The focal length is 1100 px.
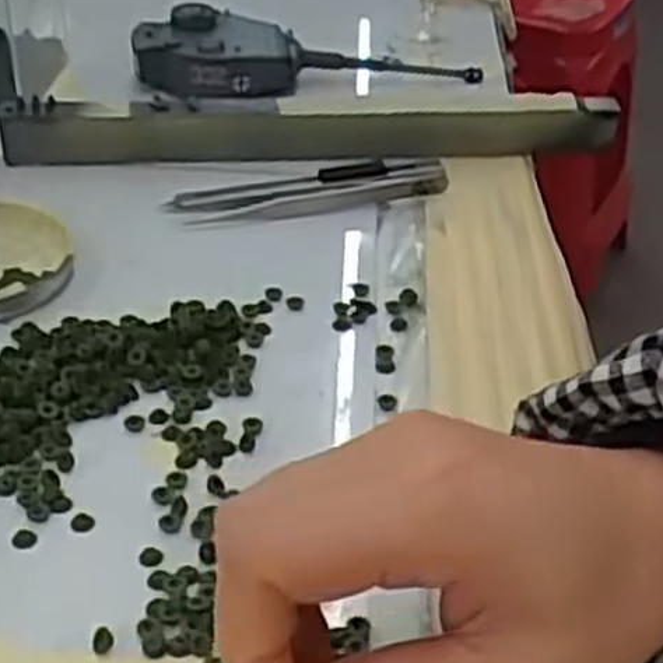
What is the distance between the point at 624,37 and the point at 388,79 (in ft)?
3.974

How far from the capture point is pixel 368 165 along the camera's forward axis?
1.711 feet

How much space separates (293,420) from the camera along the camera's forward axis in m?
0.387

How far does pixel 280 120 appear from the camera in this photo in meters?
0.529

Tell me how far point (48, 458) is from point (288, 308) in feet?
0.397

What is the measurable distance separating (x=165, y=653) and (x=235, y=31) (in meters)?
0.387

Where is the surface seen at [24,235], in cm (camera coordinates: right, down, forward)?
(-12.9, -4.0, 47.2)

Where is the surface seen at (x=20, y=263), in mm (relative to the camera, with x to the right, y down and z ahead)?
(-128, -27, 463)

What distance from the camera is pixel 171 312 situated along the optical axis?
1.425ft

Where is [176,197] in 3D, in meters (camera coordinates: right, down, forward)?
(-0.070, -0.060, 0.509)

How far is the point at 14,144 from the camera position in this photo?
525 millimetres

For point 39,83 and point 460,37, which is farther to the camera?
point 460,37

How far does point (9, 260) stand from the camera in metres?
0.463

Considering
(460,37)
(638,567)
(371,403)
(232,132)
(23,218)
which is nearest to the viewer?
(638,567)

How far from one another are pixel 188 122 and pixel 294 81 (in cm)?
9.9

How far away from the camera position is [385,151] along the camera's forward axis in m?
0.550

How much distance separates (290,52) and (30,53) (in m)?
0.140

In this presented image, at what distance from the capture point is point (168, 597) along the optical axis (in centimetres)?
31.7

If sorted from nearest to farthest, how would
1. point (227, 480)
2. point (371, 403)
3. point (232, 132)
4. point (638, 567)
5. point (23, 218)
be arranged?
point (638, 567)
point (227, 480)
point (371, 403)
point (23, 218)
point (232, 132)

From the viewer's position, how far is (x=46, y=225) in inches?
18.74

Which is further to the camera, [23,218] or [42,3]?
[42,3]

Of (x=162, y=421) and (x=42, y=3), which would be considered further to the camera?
(x=42, y=3)

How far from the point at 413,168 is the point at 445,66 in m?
0.145
